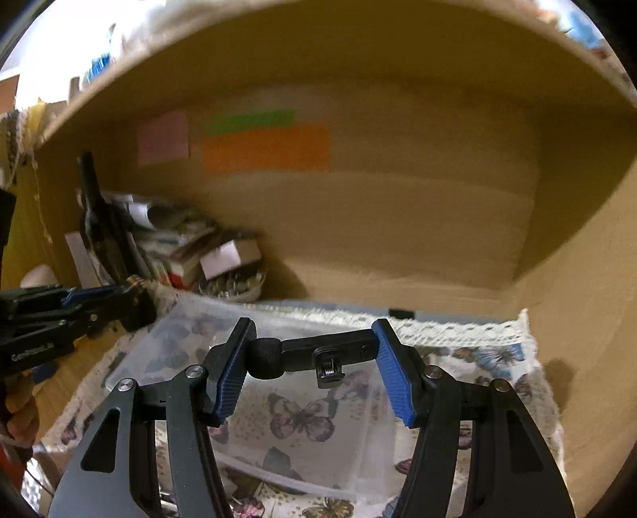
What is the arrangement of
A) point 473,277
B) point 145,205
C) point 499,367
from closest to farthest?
point 499,367
point 145,205
point 473,277

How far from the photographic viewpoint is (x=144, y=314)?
0.324 m

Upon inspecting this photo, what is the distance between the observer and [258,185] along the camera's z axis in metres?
0.350

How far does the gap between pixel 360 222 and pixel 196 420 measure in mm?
322

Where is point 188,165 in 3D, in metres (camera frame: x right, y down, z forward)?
(-0.212, -0.169, 0.357)

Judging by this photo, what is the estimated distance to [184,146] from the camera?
341 mm

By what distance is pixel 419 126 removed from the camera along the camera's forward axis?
0.834 ft

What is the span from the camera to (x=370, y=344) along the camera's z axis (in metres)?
0.103

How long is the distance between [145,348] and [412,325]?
38.4 centimetres

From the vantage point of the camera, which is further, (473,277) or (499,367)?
(473,277)

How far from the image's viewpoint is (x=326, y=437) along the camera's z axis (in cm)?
19.6

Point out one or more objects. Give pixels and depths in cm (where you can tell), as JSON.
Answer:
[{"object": "side wall", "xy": [589, 319]}, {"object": "small clip", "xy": [319, 355], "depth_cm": 10.1}, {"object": "clear bin", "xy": [303, 418]}]

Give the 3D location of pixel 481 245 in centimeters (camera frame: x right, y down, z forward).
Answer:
(25.1, -2.8, 30.2)

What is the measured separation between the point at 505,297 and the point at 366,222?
27.6 centimetres

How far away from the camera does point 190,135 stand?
33.0 cm

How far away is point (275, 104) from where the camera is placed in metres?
0.284

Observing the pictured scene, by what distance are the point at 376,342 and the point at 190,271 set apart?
0.323 metres

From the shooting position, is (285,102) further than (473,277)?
No
